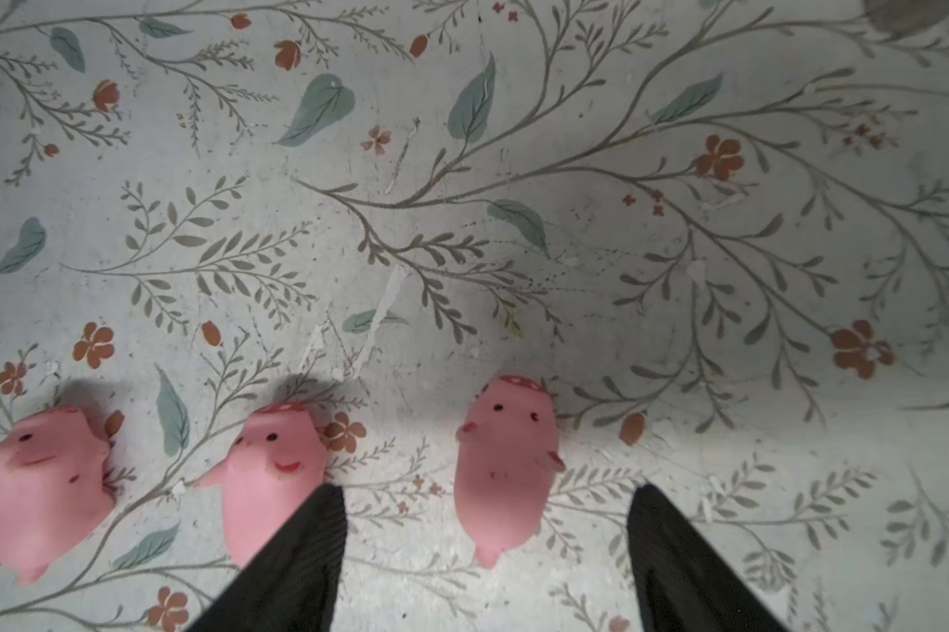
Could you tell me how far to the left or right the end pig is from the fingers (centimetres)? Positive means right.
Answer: +0.7
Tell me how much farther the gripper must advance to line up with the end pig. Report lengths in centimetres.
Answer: 2.7
